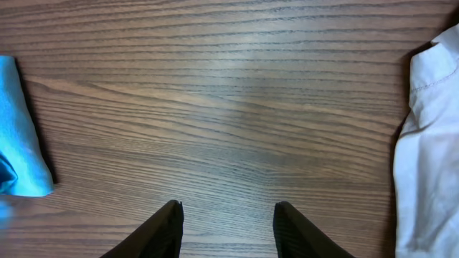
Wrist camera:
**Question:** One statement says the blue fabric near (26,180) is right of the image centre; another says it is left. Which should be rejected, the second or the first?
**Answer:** the first

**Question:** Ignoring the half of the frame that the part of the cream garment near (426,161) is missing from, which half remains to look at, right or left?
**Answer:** right

